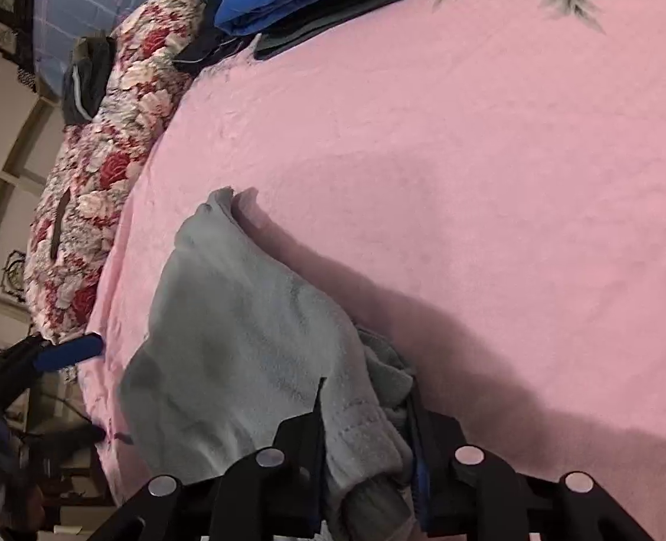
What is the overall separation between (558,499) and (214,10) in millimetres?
755

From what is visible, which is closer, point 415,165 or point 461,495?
point 461,495

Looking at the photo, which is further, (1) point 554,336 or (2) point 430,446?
(1) point 554,336

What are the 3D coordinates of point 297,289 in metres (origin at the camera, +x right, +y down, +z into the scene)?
(-0.016, 0.008, 0.160)

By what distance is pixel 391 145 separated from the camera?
188 millimetres

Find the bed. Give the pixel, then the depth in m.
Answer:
[552,147], 0.126 m

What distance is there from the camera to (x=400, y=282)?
15.3 centimetres

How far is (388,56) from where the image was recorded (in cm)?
22.6

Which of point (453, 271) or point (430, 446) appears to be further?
point (453, 271)

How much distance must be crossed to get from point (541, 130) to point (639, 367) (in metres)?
0.106

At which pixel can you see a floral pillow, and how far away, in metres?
(98, 147), 0.564 metres

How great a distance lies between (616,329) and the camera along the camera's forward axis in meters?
0.089

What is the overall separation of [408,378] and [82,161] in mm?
746

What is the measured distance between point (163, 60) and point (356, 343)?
72.4 centimetres

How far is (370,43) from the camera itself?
249 millimetres

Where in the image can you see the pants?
[257,337]

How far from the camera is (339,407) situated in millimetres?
104

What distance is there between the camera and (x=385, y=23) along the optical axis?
0.810 feet

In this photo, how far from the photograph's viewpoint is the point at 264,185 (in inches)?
10.28

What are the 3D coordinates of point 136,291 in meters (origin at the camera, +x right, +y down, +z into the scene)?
(-0.237, 0.020, 0.389)
